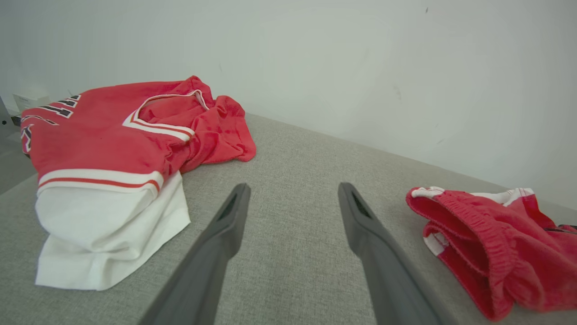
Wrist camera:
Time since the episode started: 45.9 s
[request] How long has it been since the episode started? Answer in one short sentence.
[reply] It has been 45.9 seconds since the episode started.
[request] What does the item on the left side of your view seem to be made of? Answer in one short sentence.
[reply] It seems to be made of soft fabric.
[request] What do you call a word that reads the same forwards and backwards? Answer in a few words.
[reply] A palindrome
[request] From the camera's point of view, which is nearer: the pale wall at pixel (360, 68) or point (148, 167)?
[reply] Point (148, 167).
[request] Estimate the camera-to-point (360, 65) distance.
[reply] 0.502 m.
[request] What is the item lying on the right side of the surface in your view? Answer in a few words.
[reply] A crumpled red and white garment
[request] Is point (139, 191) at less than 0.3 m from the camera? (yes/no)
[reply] Yes.
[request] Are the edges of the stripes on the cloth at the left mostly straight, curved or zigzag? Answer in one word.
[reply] Curved
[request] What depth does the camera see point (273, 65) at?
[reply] 0.529 m.
